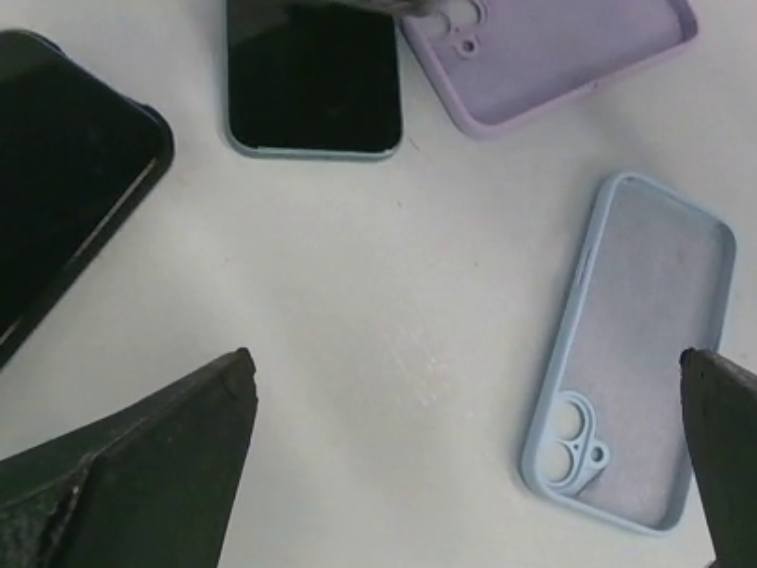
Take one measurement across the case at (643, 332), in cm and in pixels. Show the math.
True span: about 15.0 cm
Edges: (593, 514), (680, 201)
Apparent span = sqrt((680 - 593)^2 + (514 - 201)^2) = 325 px
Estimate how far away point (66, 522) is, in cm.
8.1
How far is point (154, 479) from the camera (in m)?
0.102
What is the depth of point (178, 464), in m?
0.110
